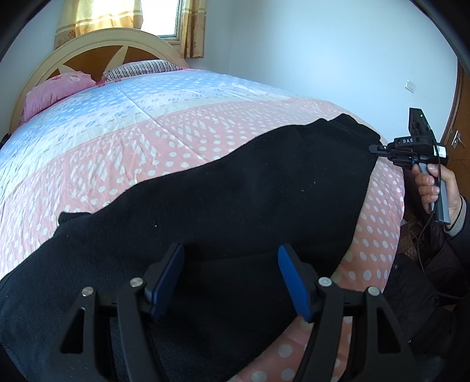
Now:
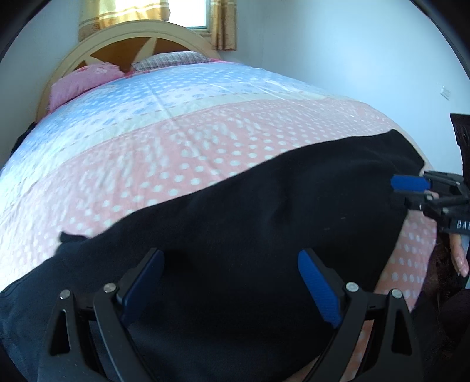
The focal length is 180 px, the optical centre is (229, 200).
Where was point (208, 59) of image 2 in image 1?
[176, 67]
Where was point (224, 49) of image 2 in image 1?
[192, 57]
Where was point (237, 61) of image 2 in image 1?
[204, 68]
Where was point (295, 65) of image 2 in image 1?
[260, 71]
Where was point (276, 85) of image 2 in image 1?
[244, 89]
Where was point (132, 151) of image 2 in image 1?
[120, 146]
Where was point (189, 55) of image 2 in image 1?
[159, 63]
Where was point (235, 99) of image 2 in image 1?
[208, 101]
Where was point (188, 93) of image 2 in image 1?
[163, 97]
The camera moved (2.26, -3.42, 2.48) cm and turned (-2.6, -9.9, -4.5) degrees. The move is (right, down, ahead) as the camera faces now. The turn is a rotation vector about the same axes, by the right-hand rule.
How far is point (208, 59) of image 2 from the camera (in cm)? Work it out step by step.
Match in image 1: (176, 67)
Lens distortion: too large to triangulate
Estimated depth: about 114.6 cm
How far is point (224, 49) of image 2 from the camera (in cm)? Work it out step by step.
Match in image 1: (192, 57)
Lens distortion: too large to triangulate
Estimated depth: about 140.8 cm
